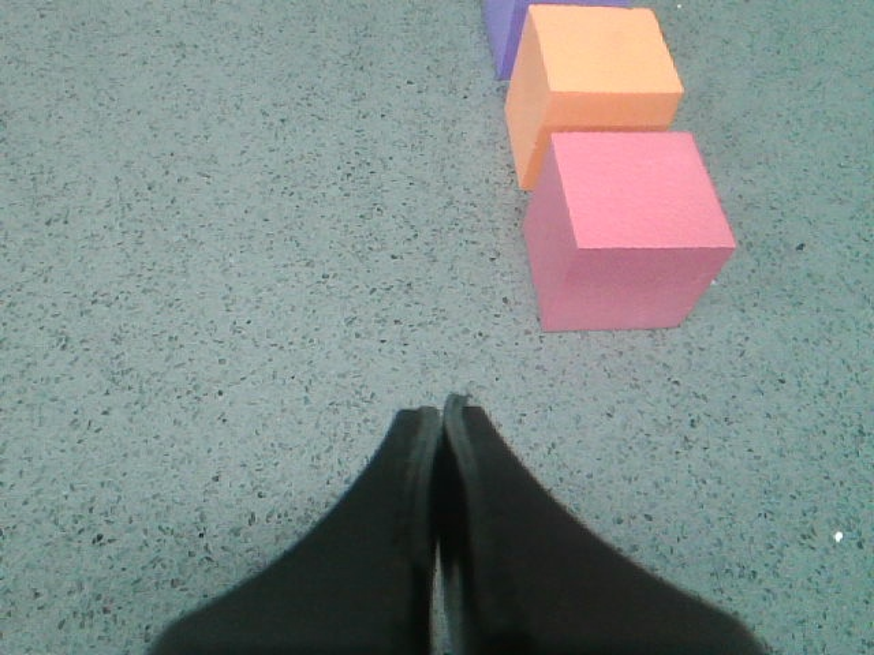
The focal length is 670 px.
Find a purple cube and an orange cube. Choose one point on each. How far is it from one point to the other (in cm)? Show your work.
Purple cube: pixel (501, 33), depth: about 36.1 cm
Orange cube: pixel (593, 68), depth: about 28.5 cm
Offset across the image: about 5.5 cm
Depth offset = 36.1 - 28.5 = 7.6 cm
Distance = sqrt(offset across the image^2 + depth offset^2) = sqrt(5.5^2 + 7.6^2) = 9.4 cm
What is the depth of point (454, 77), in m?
0.368
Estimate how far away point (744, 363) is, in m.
0.283
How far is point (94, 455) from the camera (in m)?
0.239
